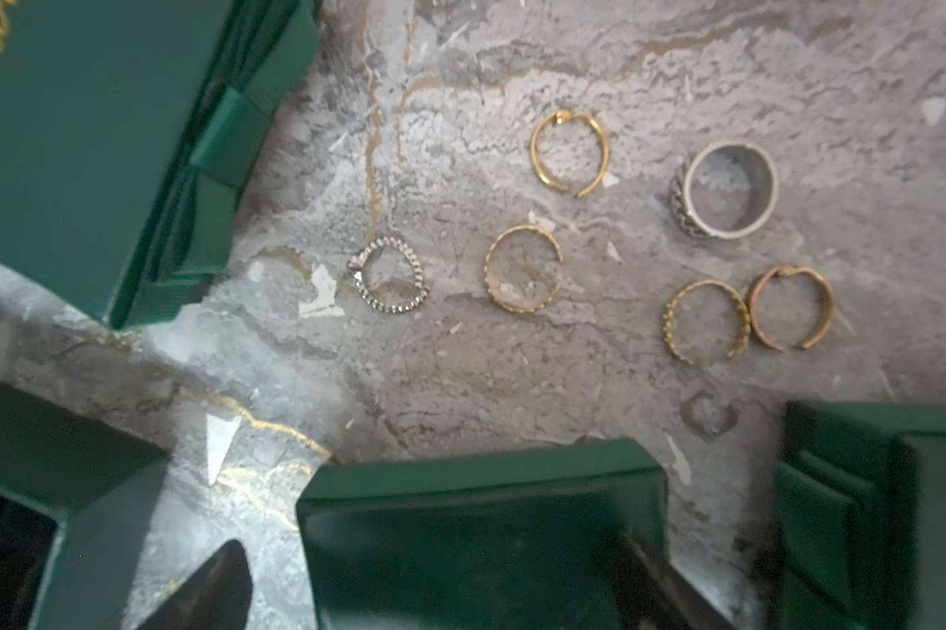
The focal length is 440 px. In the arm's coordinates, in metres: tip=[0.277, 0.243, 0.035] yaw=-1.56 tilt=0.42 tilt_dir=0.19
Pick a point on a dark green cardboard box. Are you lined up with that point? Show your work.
Dark green cardboard box: pixel (459, 553)
Spot straight below the gripper: (440, 565)
Error right in the picture: about 0.004 m
Error up in the picture: about 0.003 m
Picture right, in the arm's axes = (cos(yaw), sin(yaw)) = (cos(-1.56), sin(-1.56)) = (0.011, -1.000)
Picture up, in the arm's axes = (-sin(yaw), cos(yaw)) = (1.000, 0.011)
Move = error right * picture right + error up * picture up = 0.004 * (0.011, -1.000) + 0.003 * (1.000, 0.011) = (0.003, -0.004) m
Goal = tip + move = (0.277, 0.243) + (0.003, -0.004) = (0.280, 0.239) m
Length of the move = sqrt(0.003^2 + (-0.004)^2) = 0.005 m
Lined up (within 0.02 m)? 0.005 < 0.02, so yes
